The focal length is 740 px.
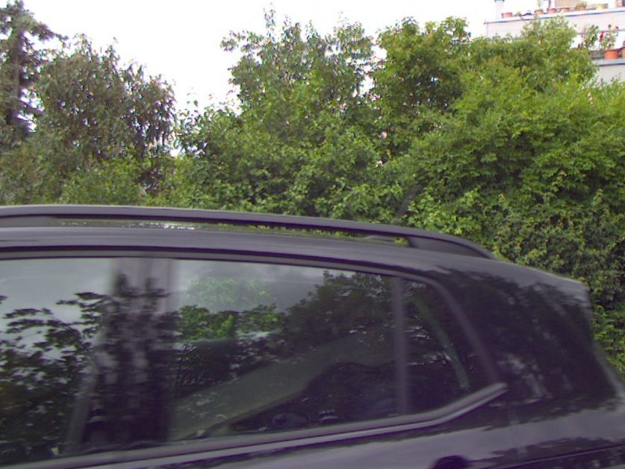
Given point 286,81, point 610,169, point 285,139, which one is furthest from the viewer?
point 286,81

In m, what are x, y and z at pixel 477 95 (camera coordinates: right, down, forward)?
(1.97, -1.59, 8.80)

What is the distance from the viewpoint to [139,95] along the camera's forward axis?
12.4 m

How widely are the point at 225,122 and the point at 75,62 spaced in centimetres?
289

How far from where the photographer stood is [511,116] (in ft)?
27.7

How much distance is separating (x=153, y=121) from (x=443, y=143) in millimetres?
5831

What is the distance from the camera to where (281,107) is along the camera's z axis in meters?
9.96

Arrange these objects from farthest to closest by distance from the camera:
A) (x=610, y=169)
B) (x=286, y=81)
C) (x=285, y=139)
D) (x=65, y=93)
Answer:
(x=65, y=93)
(x=286, y=81)
(x=285, y=139)
(x=610, y=169)

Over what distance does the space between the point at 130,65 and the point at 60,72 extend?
3.63 feet

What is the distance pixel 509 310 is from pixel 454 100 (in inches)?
264

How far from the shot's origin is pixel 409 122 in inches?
368

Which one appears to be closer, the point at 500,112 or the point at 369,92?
the point at 500,112

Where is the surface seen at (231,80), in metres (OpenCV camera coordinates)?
(-1.05, -1.92, 9.56)

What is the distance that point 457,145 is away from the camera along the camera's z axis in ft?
28.1

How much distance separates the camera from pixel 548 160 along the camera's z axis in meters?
8.37

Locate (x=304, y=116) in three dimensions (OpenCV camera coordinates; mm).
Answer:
(-117, -1598, 10405)

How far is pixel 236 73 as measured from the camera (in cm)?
951

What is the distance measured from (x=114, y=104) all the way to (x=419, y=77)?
5.67 m

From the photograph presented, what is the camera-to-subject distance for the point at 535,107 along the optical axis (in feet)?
28.1

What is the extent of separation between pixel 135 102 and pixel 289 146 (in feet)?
14.5

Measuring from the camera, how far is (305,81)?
10.2m

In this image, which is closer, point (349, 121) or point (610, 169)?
point (610, 169)
